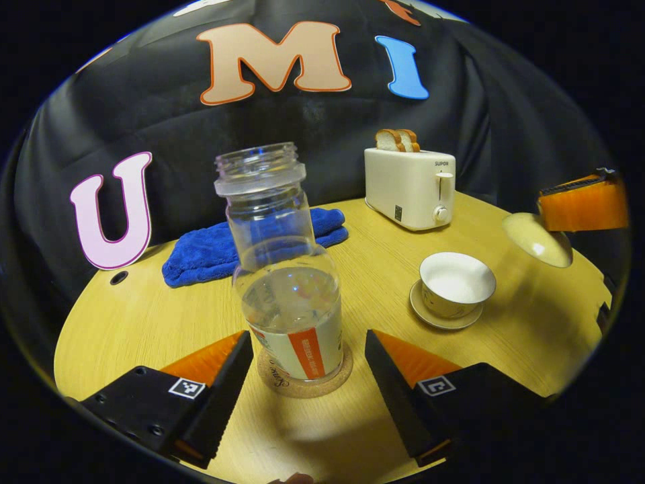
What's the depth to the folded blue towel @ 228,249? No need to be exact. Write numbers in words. Three hundred twenty-eight millimetres.
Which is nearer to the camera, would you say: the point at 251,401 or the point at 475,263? The point at 251,401.
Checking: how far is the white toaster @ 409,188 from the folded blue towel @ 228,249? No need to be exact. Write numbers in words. Three hundred twenty-five millimetres.
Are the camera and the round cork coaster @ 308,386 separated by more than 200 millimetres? No.
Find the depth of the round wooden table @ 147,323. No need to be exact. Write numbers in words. Two hundred two millimetres.
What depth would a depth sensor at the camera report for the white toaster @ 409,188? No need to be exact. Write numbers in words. Three hundred thirty-five millimetres.
